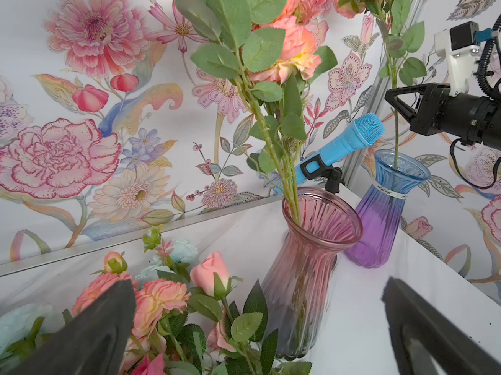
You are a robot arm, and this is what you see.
Prompt: Check whether the blue microphone sits less than 70 cm away from the jaw tips. Reply YES or NO.
Response: YES

Prompt: What lateral correction lines the TCP up with the pink bud at (91, 99)? I need it in cm. Round it.
Response: left: 25

Prompt: I'd like the distance from the camera to the pink bud at (91, 99). I need it in cm. Round it.
Response: 38

